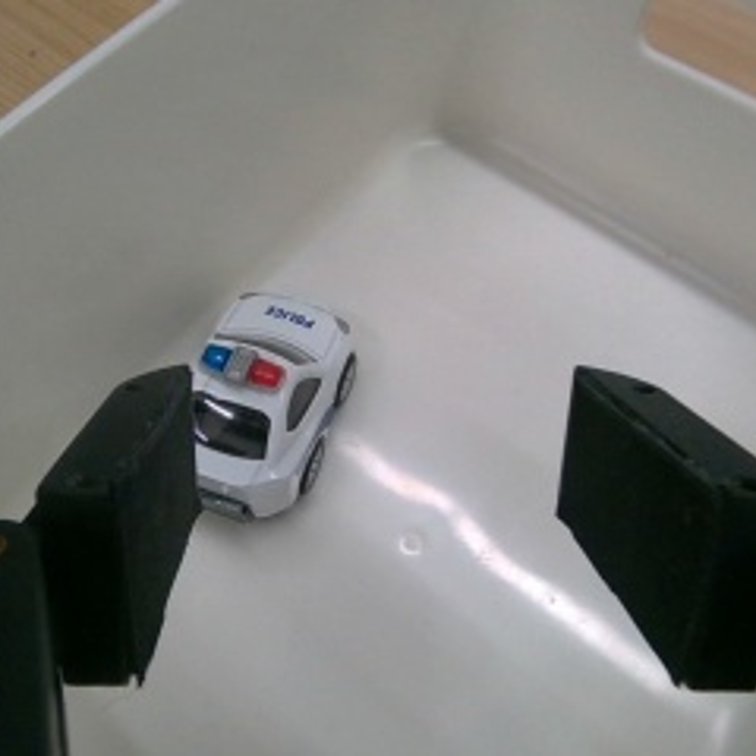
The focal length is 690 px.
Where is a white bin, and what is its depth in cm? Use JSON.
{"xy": [445, 165], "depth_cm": 23.5}
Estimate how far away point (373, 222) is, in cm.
22.7
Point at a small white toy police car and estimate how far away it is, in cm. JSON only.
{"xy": [278, 370], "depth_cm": 16.5}
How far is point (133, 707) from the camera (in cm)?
17.3
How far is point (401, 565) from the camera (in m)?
0.184
